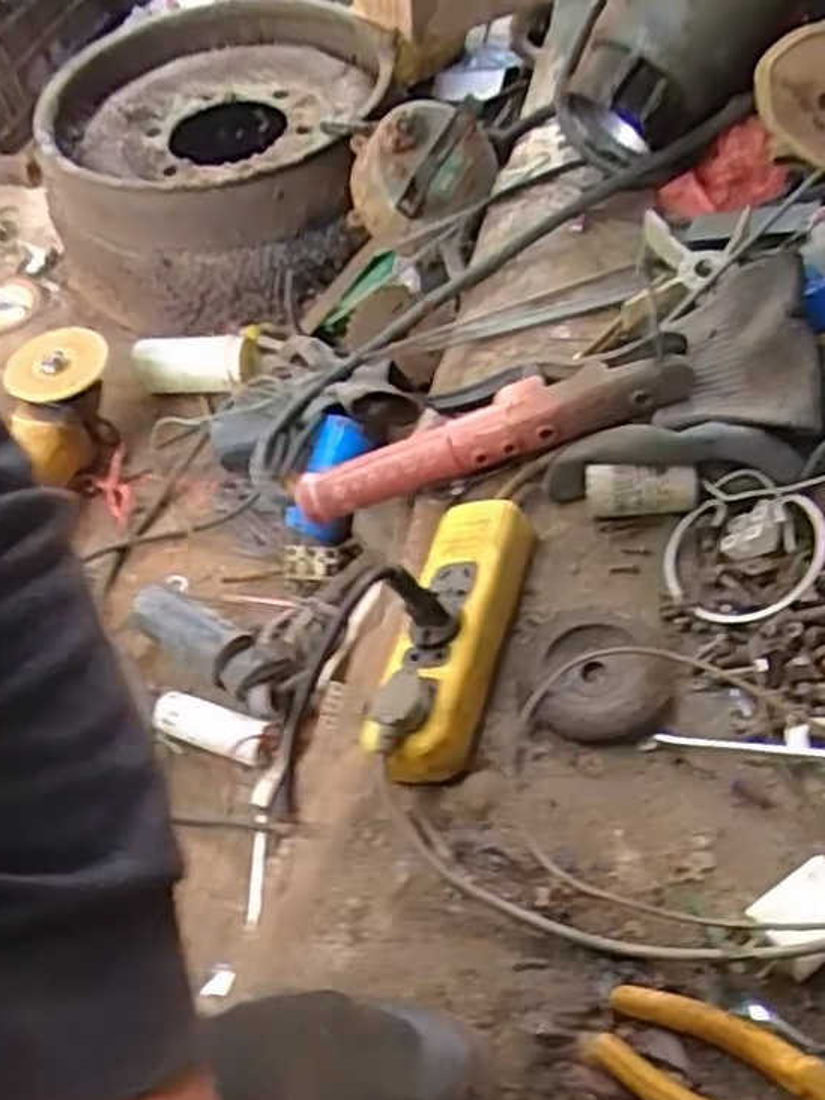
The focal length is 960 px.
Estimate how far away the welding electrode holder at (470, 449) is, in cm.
66.4
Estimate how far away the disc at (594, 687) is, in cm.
55.6
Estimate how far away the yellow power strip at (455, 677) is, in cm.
57.8
